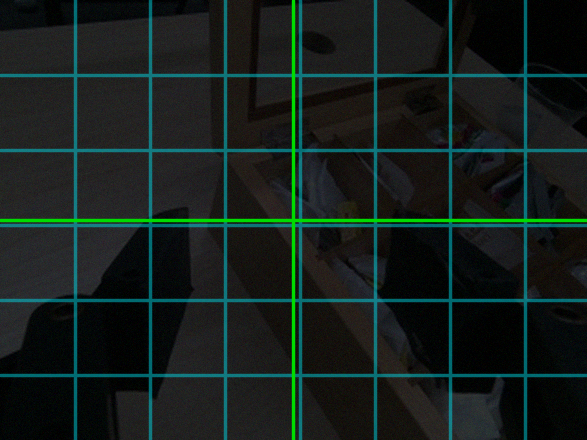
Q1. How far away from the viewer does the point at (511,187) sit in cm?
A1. about 29 cm

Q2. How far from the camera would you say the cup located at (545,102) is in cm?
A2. about 35 cm

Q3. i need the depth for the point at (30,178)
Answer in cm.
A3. about 26 cm

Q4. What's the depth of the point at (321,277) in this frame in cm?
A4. about 20 cm

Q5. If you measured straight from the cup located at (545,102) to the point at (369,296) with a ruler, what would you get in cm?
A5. about 26 cm

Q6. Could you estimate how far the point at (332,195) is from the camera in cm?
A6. about 24 cm

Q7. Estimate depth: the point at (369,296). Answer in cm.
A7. about 20 cm

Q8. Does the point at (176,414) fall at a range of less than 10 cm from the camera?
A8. no

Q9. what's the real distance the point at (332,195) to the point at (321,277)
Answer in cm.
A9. about 6 cm

